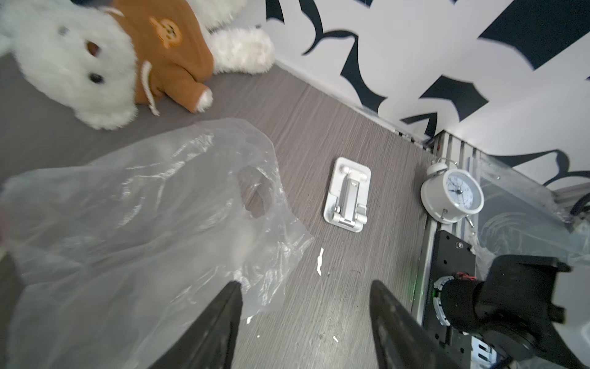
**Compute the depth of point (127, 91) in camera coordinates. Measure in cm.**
That's 28.3 centimeters.

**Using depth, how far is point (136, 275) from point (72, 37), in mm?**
It's about 266 millimeters.

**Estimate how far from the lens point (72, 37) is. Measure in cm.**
It's 23.2 centimeters away.

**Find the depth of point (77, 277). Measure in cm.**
Roughly 23.5 centimeters from the viewpoint.

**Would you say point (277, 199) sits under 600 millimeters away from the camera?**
yes

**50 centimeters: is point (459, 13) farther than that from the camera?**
no

